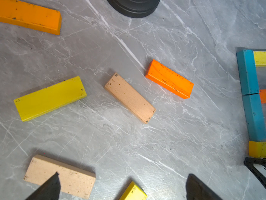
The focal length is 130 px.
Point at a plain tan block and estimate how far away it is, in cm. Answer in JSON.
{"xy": [71, 180], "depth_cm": 17.9}
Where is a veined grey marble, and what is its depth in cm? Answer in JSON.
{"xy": [203, 134], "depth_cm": 25.4}
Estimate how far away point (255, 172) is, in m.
0.25
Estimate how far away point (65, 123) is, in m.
0.20
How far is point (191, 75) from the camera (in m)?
0.26
